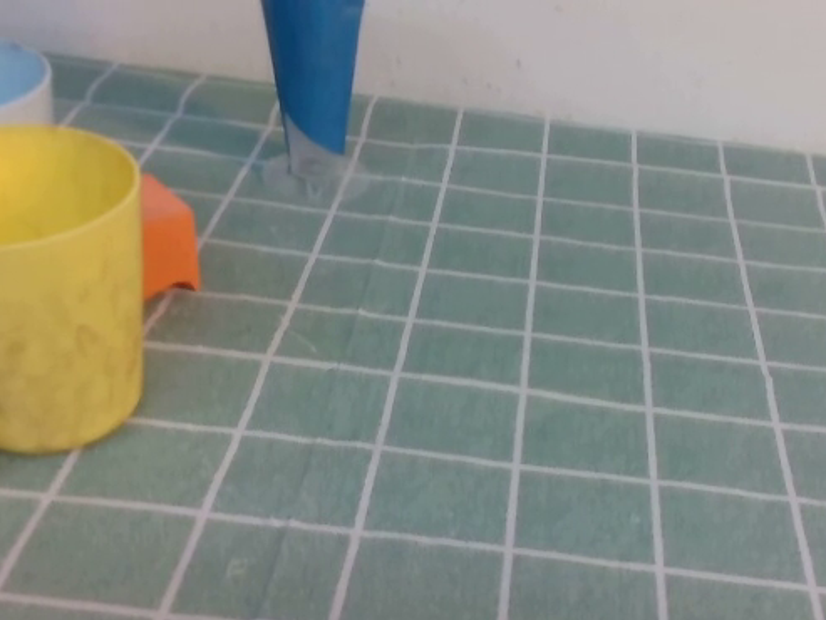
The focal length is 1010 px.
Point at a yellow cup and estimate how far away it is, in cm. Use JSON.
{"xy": [46, 282], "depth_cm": 29.3}
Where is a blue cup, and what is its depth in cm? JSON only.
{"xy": [0, 82], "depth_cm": 38.4}
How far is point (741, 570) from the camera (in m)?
0.334
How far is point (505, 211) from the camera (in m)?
0.489
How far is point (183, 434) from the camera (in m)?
0.352
